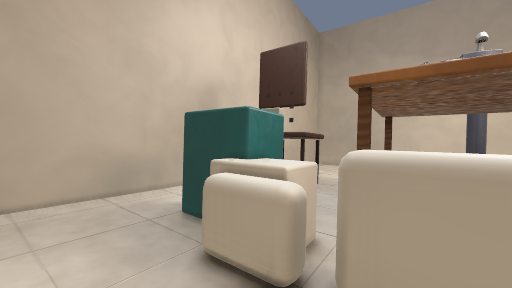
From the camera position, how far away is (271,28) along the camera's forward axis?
9.873 ft

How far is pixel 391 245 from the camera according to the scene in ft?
1.514

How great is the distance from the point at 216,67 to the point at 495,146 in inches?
151.95

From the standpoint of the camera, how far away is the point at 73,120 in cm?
129.3

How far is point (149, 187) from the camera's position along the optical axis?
1675 millimetres

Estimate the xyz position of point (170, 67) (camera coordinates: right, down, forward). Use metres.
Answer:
(-0.705, -0.630, 1.793)

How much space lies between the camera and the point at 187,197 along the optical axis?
114.4 centimetres

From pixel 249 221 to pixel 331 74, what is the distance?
14.166 feet

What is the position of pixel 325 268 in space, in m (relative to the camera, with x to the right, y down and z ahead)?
(0.220, 0.394, 0.688)

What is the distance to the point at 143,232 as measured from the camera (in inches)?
36.11

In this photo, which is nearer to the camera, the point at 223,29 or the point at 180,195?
the point at 180,195

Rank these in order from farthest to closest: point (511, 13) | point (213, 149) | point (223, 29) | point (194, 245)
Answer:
1. point (511, 13)
2. point (223, 29)
3. point (213, 149)
4. point (194, 245)

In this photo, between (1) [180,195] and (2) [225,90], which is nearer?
(1) [180,195]

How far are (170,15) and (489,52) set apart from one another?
3.013 m

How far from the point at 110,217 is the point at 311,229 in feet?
3.180

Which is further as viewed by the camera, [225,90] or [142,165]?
[225,90]

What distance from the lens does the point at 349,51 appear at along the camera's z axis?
13.547 feet

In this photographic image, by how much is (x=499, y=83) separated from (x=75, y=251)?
1889 millimetres

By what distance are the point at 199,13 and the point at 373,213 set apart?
2197 millimetres

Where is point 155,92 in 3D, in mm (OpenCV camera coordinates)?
(-783, -401, 1695)

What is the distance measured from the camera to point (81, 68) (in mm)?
1318

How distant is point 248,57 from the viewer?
8.583ft

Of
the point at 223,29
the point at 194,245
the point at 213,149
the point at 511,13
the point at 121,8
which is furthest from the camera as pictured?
the point at 511,13
